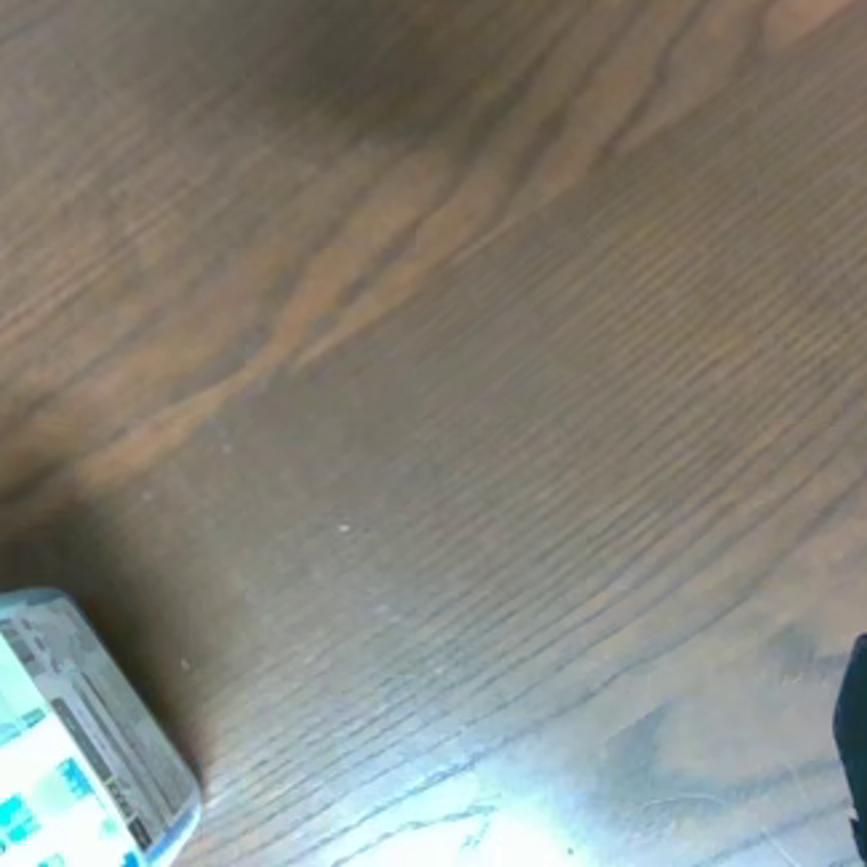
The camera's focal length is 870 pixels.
Which direction, up or down in its own view, must the hand go to point right at the container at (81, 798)? Answer: down
Which way should I jog the tool to line it up with the container, left or right? Answer: left
how far is the container in front of gripper along the direction its pointing
(Unit: cm) Just the number. Answer: 12.3
